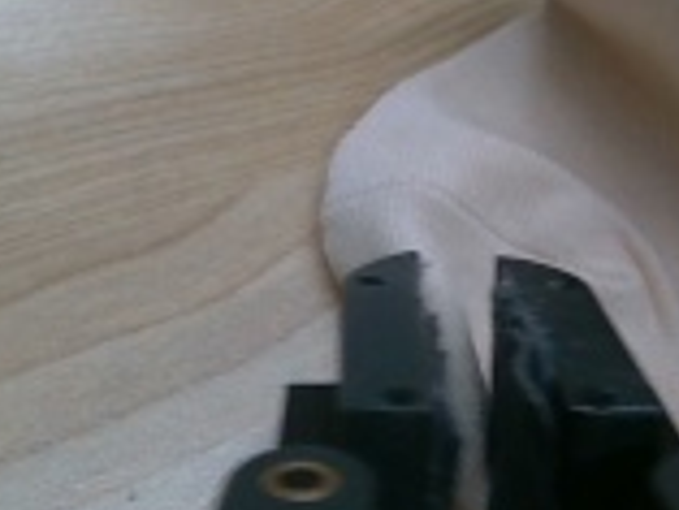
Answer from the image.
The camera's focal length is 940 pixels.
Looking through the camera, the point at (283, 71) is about 5.4 inches away.
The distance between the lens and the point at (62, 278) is 4.4 inches.
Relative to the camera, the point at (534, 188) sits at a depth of 4.8 inches.
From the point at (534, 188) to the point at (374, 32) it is 1.6 inches.
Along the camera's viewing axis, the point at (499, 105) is 5.1 inches out.
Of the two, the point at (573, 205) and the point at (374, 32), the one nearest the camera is the point at (573, 205).
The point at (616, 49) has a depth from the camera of 5.1 inches.
